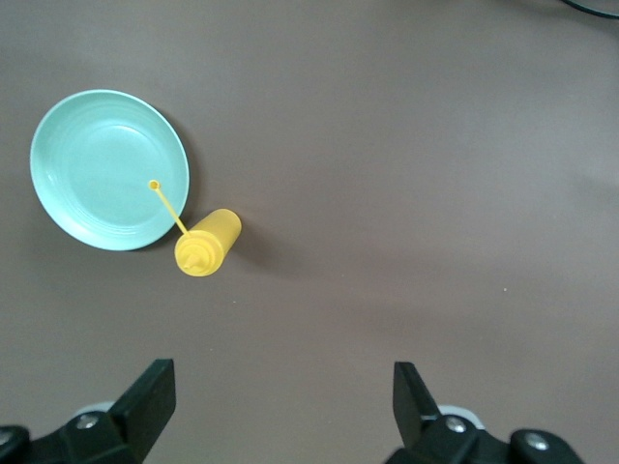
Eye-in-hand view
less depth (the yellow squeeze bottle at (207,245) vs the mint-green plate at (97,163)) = yellow squeeze bottle
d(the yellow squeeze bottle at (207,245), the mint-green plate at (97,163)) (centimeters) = 24.0
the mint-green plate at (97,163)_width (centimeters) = 19.9
